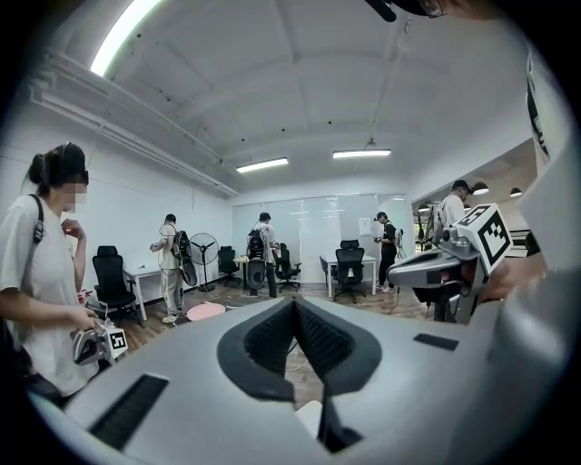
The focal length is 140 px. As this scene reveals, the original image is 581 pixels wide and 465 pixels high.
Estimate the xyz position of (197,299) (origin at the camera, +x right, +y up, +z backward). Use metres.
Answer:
(-1.910, -1.402, -2.325)

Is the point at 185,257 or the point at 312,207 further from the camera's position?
the point at 312,207

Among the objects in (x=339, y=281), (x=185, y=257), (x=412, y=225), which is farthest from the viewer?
(x=412, y=225)

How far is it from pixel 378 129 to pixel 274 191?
3.136 m

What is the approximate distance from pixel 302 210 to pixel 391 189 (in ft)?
8.379

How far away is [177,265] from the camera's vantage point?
166.8 cm

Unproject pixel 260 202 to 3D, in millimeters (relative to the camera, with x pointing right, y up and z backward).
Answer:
(-867, 816, -3901)

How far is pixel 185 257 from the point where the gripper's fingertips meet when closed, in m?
2.373

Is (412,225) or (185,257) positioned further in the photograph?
(412,225)

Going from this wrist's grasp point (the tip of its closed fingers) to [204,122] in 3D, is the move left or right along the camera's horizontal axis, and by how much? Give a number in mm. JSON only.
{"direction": "left", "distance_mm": 1843}

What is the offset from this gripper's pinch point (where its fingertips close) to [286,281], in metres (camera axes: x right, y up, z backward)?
(-0.117, -1.227, -3.201)

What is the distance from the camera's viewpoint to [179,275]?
1.720 m

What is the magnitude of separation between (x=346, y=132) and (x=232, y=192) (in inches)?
135.29

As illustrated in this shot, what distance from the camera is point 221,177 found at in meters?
3.608

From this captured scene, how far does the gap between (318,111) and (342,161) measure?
160.2cm

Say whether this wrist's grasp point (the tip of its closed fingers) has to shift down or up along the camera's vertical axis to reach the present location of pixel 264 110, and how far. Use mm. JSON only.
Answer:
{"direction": "up", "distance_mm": 2455}

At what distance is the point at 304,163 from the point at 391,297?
153.61 inches

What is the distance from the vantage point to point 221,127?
2450 millimetres

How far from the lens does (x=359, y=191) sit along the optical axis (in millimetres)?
3372

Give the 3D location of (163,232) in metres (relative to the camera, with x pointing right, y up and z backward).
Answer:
(-1.858, -0.016, -1.589)

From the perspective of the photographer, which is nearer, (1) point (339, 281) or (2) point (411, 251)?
(1) point (339, 281)

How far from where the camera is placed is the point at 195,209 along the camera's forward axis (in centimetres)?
296.5

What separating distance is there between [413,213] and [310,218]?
2890 mm

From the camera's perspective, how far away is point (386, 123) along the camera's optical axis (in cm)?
225.4

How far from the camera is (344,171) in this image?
347.5 centimetres

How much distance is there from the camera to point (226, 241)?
397.6 centimetres

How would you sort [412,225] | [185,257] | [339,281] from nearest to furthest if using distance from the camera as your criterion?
[185,257], [339,281], [412,225]
